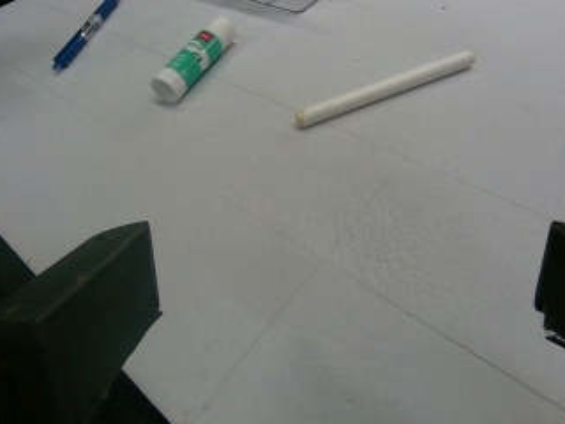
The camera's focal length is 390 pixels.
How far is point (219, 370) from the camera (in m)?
0.190
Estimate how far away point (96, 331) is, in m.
0.066
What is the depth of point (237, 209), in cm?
24.7
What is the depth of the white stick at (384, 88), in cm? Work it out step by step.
Real size ≈ 14.8 cm
Edge pixels: (295, 121), (474, 56)
Apparent size = √((474 - 295)² + (121 - 56)²) = 190 px
Depth = focal length × real size / apparent size = 390 × 14.8 / 190 = 30.4 cm
